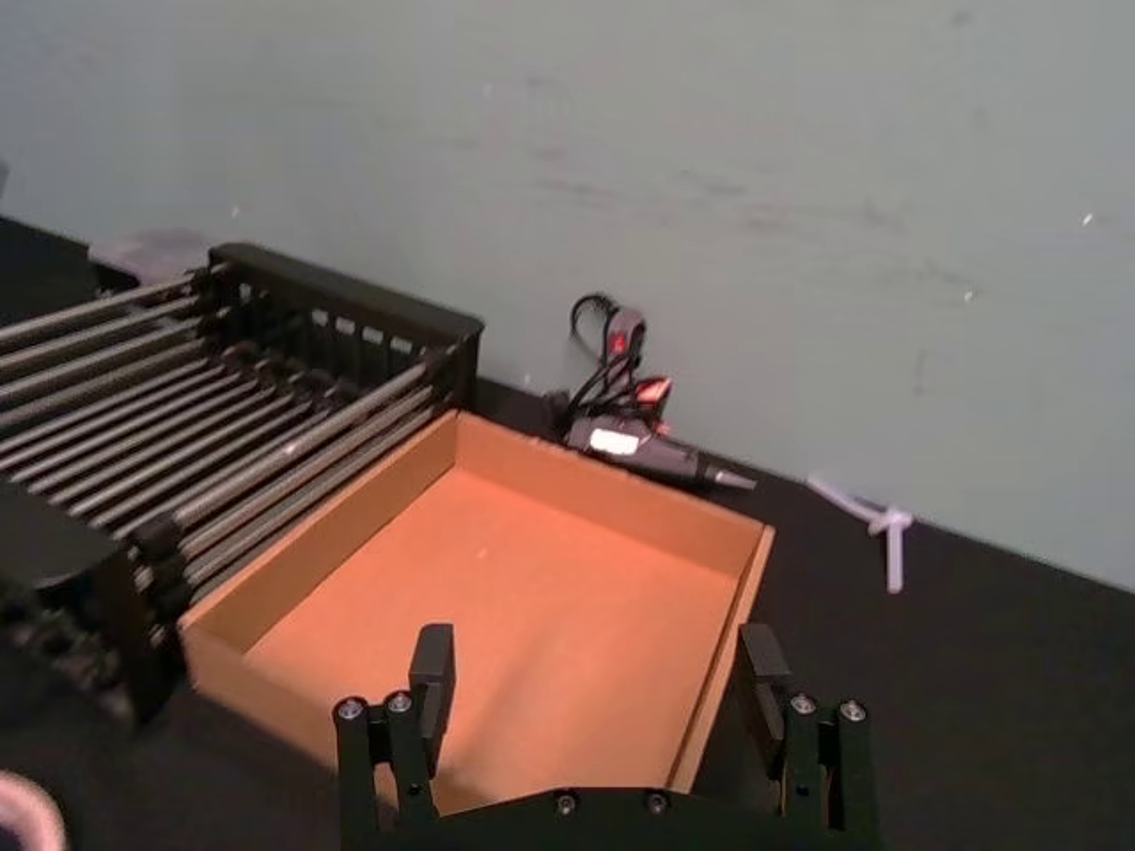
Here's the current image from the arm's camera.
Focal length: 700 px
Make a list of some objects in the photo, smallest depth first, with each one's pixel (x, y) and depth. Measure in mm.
metal roller conveyor: [215, 499], 279 mm
metal roller conveyor: [203, 571], 286 mm
metal roller conveyor: [297, 477], 320 mm
orange cardboard box: [596, 610], 354 mm
metal roller conveyor: [31, 357], 384 mm
metal roller conveyor: [112, 465], 391 mm
metal roller conveyor: [48, 380], 397 mm
metal roller conveyor: [71, 316], 400 mm
metal roller conveyor: [45, 433], 401 mm
metal roller conveyor: [62, 399], 408 mm
white plastic strip: [892, 520], 422 mm
metal roller conveyor: [224, 437], 423 mm
metal roller conveyor: [265, 437], 432 mm
metal roller conveyor: [149, 408], 441 mm
electric screwdriver: [616, 415], 453 mm

